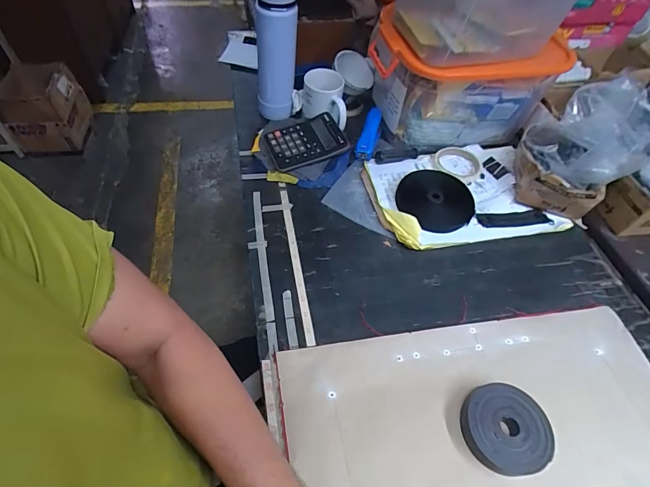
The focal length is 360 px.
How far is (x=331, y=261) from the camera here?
586 mm

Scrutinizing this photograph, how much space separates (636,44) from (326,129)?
81.6cm

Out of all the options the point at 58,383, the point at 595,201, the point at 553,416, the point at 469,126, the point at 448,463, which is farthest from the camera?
the point at 469,126

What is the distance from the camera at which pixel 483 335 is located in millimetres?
536

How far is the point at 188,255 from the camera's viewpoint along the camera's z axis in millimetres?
1519

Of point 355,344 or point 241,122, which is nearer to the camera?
point 355,344

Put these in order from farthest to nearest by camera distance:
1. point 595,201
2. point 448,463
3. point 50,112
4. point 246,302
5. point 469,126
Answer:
point 50,112 > point 246,302 > point 469,126 > point 595,201 > point 448,463

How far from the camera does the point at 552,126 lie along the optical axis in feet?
2.368

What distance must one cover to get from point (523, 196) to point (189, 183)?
4.952 feet

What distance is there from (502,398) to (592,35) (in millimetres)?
892

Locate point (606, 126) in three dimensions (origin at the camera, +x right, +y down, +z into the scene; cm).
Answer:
(50.9, -21.4, 69.2)

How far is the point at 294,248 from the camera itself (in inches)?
23.60

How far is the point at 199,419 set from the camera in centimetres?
33.6

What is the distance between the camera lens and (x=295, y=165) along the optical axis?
0.682 metres

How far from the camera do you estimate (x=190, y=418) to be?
336 mm

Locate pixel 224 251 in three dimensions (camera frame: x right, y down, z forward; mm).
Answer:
(-427, 34, 1508)

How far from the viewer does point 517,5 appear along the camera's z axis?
21.79 inches

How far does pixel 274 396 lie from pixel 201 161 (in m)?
1.682

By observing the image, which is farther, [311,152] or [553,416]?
[311,152]

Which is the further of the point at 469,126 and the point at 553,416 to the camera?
the point at 469,126

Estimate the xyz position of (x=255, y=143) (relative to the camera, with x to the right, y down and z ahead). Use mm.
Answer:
(-143, -202, 727)

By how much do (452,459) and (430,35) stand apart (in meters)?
0.601

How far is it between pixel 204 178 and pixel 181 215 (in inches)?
10.32
